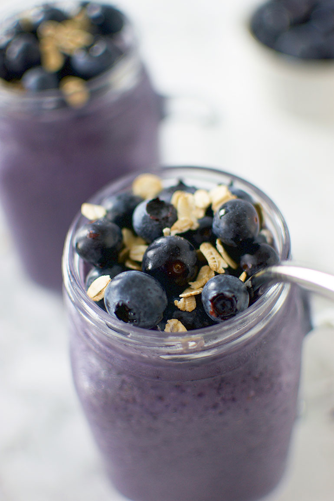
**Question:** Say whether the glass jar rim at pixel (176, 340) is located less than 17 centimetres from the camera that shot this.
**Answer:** no

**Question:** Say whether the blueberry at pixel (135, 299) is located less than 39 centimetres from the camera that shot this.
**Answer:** yes

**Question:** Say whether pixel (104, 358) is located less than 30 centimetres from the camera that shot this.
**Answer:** yes

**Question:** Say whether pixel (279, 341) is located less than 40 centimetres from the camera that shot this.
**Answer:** yes

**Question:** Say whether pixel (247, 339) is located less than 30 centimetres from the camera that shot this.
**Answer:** yes

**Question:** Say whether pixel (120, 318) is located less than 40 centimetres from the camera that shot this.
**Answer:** yes

